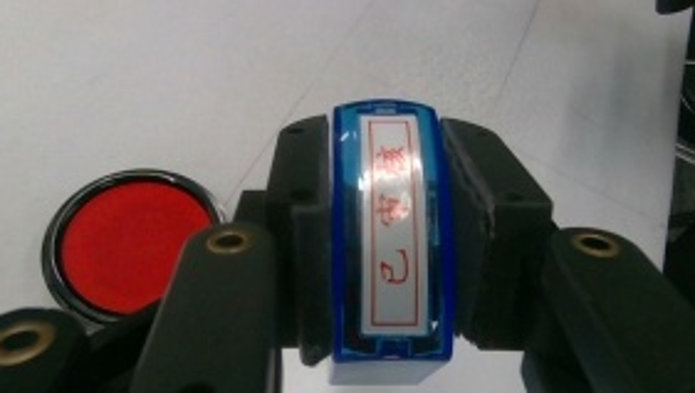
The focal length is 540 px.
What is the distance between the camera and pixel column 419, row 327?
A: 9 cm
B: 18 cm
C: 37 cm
A
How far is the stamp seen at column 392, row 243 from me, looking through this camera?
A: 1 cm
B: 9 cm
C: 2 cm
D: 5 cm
B
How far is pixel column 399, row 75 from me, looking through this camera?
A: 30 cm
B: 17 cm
A
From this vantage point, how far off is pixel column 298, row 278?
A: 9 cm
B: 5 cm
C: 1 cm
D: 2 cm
A
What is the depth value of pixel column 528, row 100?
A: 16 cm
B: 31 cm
B
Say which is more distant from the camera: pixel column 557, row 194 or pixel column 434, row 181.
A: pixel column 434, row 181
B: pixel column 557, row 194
B
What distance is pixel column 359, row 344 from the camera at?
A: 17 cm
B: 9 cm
B
